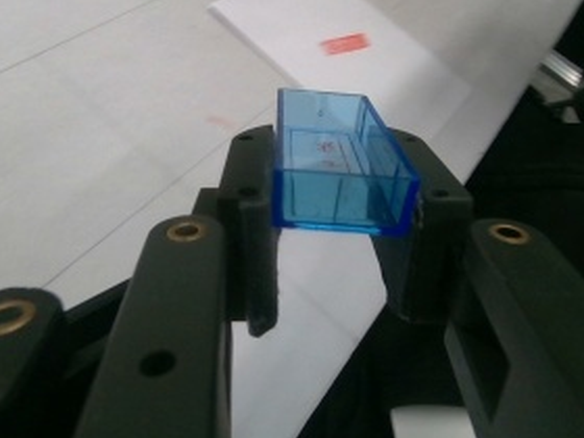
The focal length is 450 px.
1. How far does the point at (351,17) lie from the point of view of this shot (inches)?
approx. 11.7 inches
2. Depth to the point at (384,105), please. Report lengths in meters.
approx. 0.270 meters
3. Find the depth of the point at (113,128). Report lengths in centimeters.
approx. 20.7 centimeters
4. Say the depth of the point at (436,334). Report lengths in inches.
approx. 9.4 inches
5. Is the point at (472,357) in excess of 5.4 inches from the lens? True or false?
false
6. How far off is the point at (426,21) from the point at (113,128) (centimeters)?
approx. 23.6 centimeters
